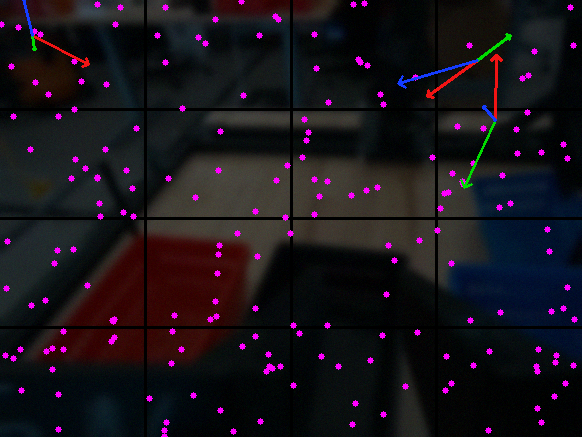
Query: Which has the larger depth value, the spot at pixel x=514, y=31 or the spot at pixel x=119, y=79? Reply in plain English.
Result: Of the spot at pixel x=514, y=31 and the spot at pixel x=119, y=79, the one sitting further away is the spot at pixel x=119, y=79.
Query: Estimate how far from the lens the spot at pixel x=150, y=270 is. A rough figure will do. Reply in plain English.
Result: The spot at pixel x=150, y=270 has a depth from the camera of 39 cm.
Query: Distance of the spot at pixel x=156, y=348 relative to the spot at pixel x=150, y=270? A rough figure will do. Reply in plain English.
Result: The Euclidean distance from the spot at pixel x=150, y=270 to the spot at pixel x=156, y=348 measures 7 cm.
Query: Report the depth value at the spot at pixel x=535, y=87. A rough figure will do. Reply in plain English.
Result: Measured from the camera, the spot at pixel x=535, y=87 is 272 cm away.
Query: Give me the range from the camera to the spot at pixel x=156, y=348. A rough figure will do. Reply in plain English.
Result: The range from the camera to the spot at pixel x=156, y=348 is 37 cm.
